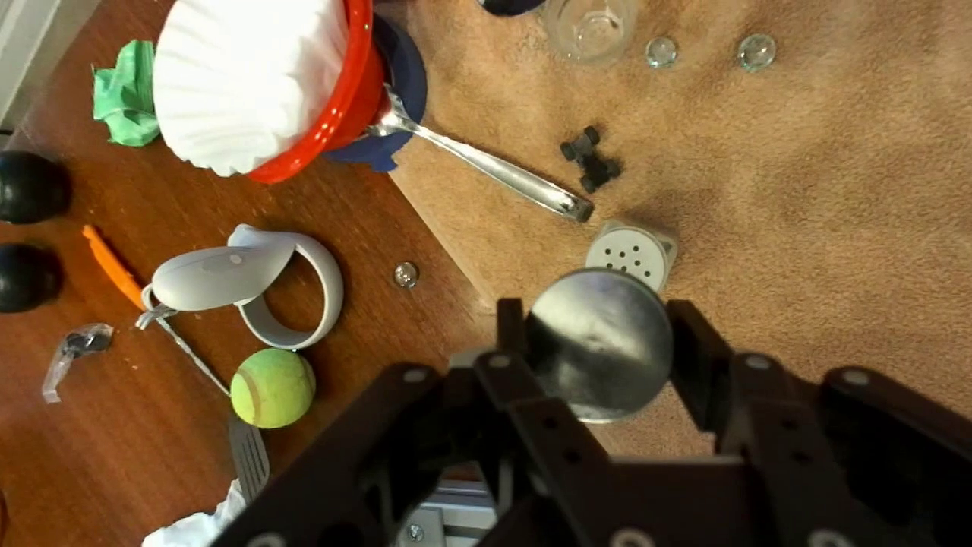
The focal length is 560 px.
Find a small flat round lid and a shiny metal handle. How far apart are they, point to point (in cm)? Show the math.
Small flat round lid: pixel (600, 349), depth ≈ 16.3 cm
Shiny metal handle: pixel (502, 168), depth ≈ 39.7 cm
Difference in the image plane ≈ 10.1 cm
Depth difference = 39.7 - 16.3 = 23.4 cm
Total distance = √(difference in the image plane² + depth difference²) = √(10.1² + 23.4²) = 25.5 cm
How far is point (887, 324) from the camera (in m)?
0.338
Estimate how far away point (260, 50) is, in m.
0.340
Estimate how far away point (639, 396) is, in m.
0.160
